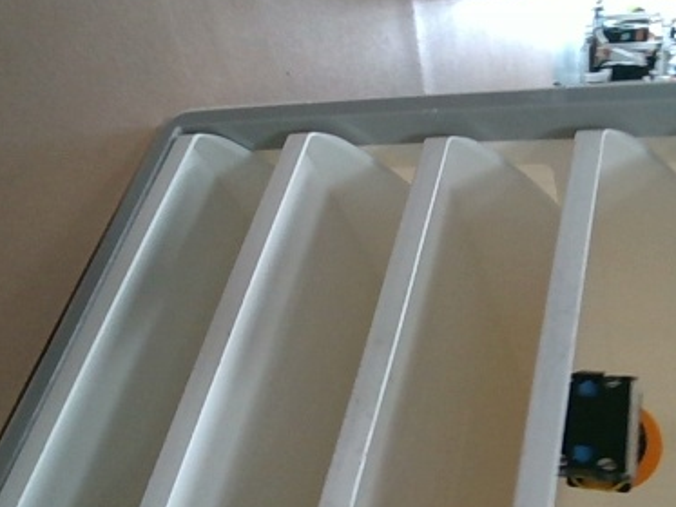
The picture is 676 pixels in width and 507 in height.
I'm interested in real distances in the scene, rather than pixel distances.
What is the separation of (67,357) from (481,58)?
0.754 m

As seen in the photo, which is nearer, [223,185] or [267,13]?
[223,185]

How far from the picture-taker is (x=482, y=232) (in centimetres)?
33.5

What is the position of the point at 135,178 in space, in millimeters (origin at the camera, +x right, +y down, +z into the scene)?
(-97, -35, 358)

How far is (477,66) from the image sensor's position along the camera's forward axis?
922 millimetres

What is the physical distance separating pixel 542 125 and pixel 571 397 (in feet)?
0.406

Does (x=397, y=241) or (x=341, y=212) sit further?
(x=341, y=212)

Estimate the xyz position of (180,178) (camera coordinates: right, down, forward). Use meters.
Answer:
(-0.074, -0.035, 0.352)

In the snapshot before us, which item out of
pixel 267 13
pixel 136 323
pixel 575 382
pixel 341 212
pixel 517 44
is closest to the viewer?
pixel 575 382

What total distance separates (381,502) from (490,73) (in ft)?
2.722

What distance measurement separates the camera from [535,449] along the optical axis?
0.214m

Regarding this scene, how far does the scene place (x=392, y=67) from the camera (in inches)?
25.93

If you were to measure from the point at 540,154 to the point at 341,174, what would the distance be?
9.3cm

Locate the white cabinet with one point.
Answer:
(435, 431)

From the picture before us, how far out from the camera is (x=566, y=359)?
22.9cm

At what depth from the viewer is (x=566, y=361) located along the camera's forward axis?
229 millimetres

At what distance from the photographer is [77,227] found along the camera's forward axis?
0.332 m

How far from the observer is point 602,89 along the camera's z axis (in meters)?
0.282
